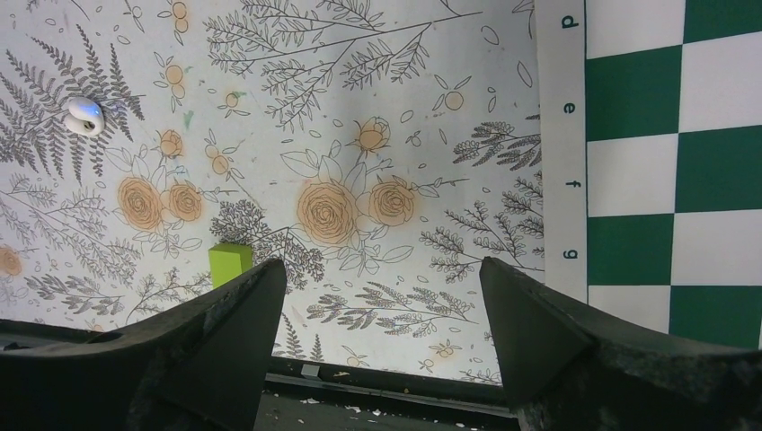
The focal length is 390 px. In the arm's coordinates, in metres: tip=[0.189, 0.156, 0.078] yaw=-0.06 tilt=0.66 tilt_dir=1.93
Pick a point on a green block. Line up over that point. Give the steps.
Green block: at (231, 256)
Spot straight below the gripper: (424, 216)
Offset right in the picture: about -0.122 m
Offset up in the picture: about -0.033 m
Picture right, in the arm's axes = (cos(yaw), sin(yaw)) = (cos(-0.06), sin(-0.06)) = (0.998, -0.060)
Picture up, in the arm's axes = (-sin(yaw), cos(yaw)) = (0.060, 0.998)
Move = offset right * picture right + offset up * picture up = -0.122 * (0.998, -0.060) + (-0.033) * (0.060, 0.998) = (-0.124, -0.026) m
New position = tip + move = (0.189, 0.156) + (-0.124, -0.026) = (0.065, 0.130) m
Length of the move = sqrt((-0.124)^2 + (-0.026)^2) = 0.127 m
Lined up already (within 0.02 m)? 0.127 >= 0.02, so no
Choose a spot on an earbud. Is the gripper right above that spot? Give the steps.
Earbud: at (83, 121)
Spot straight below the gripper: (424, 216)
Offset right in the picture: about -0.234 m
Offset up in the picture: about 0.051 m
Picture right, in the arm's axes = (cos(yaw), sin(yaw)) = (cos(-0.06), sin(-0.06)) = (0.998, -0.060)
Picture up, in the arm's axes = (-sin(yaw), cos(yaw)) = (0.060, 0.998)
Move = offset right * picture right + offset up * picture up = -0.234 * (0.998, -0.060) + 0.051 * (0.060, 0.998) = (-0.230, 0.065) m
New position = tip + move = (0.189, 0.156) + (-0.230, 0.065) = (-0.041, 0.221) m
Length of the move = sqrt((-0.230)^2 + 0.065^2) = 0.239 m
Lined up (within 0.02 m)? 0.239 >= 0.02, so no
